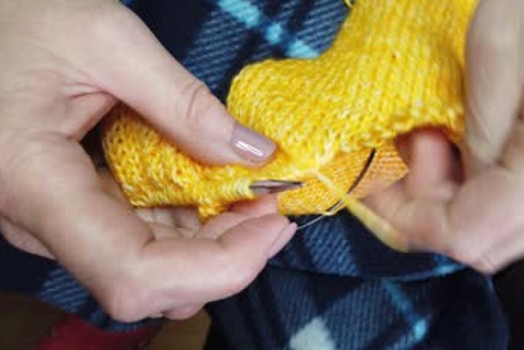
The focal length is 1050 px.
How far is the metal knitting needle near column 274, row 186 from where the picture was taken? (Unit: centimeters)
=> 33.5
